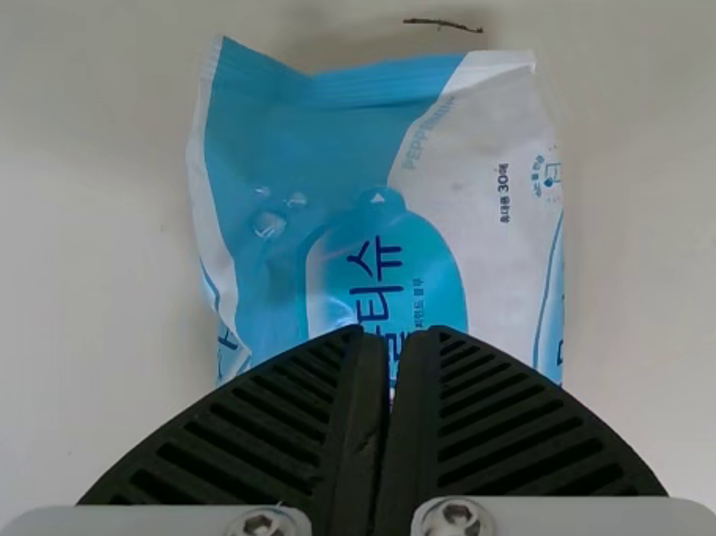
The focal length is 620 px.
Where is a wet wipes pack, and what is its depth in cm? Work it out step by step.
Location: (383, 197)
Edges: (192, 210), (561, 209)
Size in pixels = √((561 − 192)² + (210 − 209)²) = 369 px
Real size ≈ 9.0 cm
Depth = focal length × real size / size in pixels = 620 × 9.0 / 369 = 15.1 cm
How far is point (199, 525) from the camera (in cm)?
6.6
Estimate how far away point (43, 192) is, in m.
0.174
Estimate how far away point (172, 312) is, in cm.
18.6
